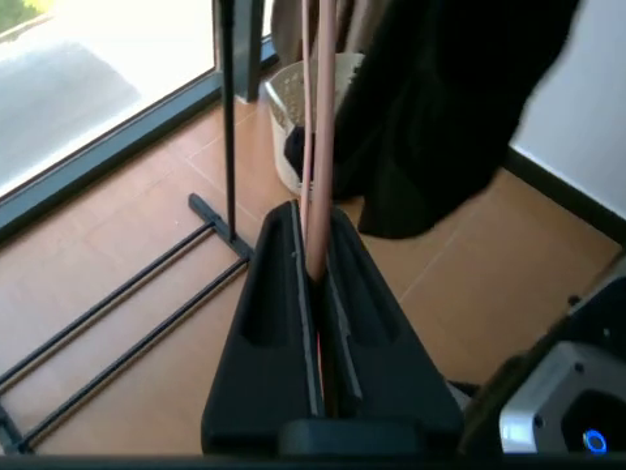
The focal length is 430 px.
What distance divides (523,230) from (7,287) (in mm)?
1574

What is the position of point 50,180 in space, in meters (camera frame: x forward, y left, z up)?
(1.223, 0.802, 0.166)

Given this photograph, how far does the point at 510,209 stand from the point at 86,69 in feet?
4.58

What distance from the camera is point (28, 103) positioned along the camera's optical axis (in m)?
1.06

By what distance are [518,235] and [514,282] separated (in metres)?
0.18

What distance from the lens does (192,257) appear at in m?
1.22

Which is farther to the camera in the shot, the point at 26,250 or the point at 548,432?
the point at 26,250

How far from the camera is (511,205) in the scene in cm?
149.7

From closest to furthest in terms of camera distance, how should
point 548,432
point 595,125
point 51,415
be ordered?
point 548,432 < point 51,415 < point 595,125

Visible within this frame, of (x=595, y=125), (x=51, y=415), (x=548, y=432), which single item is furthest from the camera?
(x=595, y=125)

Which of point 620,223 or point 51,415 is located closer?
point 51,415

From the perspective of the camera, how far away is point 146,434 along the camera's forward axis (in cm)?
97.1

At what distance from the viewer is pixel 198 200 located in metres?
1.29

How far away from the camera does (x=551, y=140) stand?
1445mm

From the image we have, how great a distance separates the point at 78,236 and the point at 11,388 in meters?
0.44

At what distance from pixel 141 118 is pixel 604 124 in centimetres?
143.3

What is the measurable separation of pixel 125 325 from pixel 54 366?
19.5 cm

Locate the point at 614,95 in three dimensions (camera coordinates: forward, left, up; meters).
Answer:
(1.244, -0.827, 0.384)

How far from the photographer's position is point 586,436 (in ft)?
1.08

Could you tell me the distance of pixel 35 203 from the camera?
3.855 ft

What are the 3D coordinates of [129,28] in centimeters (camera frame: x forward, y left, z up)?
(116.6, 52.5, 59.2)

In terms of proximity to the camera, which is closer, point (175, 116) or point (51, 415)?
point (51, 415)

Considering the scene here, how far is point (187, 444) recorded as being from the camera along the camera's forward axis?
0.97 m
